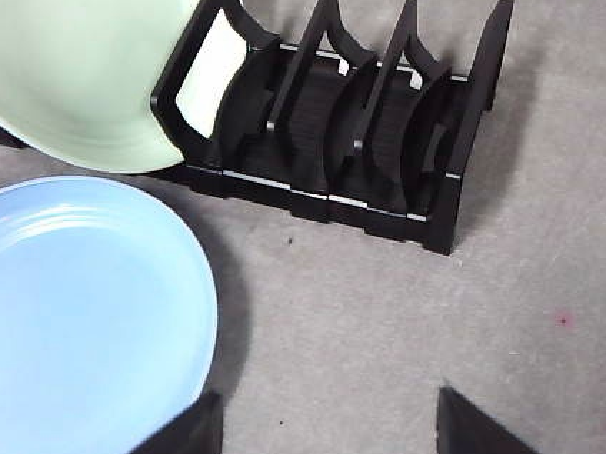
* **measured depth of the blue plate at <30, 346> (cm):** 36.4
* **point <402, 92> z distance from camera (cm):** 40.1
* **point <173, 187> depth (cm):** 41.3
* **point <488, 351> to the blue plate at <30, 346> straight line (cm):** 25.1
* **line length point <192, 102> to point <569, 82> (cm):** 23.8
